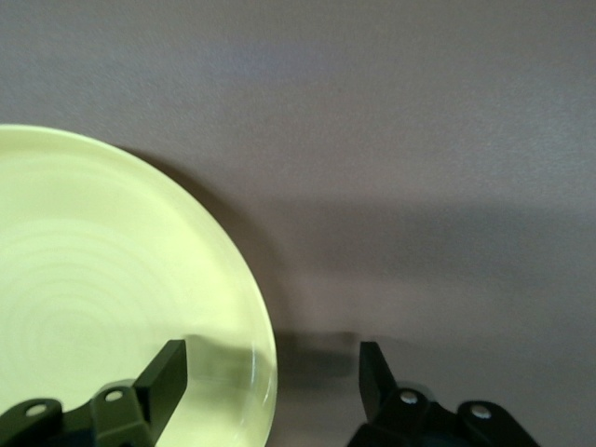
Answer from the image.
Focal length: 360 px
The gap between the jaw tips and the yellow plate at column 102, row 289 is about 8.0 centimetres.
